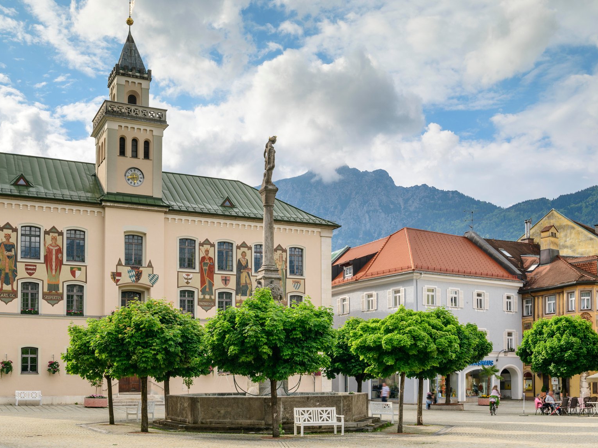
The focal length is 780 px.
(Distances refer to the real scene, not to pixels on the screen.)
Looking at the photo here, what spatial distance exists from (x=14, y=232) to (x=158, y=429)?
19.6 m

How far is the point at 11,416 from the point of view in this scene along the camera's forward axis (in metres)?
29.4

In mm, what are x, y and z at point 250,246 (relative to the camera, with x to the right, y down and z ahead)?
(-2892, 1375, 46308)

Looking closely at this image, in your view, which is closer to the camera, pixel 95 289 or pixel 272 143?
pixel 272 143

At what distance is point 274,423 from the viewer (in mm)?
21707

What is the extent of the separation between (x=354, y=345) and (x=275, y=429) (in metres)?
5.39

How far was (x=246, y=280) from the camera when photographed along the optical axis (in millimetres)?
45613

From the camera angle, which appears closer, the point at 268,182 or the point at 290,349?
the point at 290,349

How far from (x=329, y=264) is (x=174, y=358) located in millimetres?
25399

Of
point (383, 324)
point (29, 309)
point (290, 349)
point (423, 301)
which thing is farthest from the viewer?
point (423, 301)

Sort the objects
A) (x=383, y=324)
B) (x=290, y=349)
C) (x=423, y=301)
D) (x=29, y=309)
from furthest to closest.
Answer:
(x=423, y=301)
(x=29, y=309)
(x=383, y=324)
(x=290, y=349)

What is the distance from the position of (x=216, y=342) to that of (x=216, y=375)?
22.4 m

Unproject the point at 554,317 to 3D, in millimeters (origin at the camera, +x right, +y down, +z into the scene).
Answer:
(14221, 5186, 43649)

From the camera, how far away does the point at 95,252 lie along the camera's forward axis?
137ft

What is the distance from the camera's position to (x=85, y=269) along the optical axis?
41.4 m

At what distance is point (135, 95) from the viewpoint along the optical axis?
45.6 meters

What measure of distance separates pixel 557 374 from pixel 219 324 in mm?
26697

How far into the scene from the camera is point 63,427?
2450 cm

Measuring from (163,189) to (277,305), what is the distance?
24904 mm

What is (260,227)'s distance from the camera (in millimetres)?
47138

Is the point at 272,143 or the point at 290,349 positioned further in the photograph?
the point at 272,143

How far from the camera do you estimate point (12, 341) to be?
128 feet

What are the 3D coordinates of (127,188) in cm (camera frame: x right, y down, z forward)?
(-970, -201, 4363)
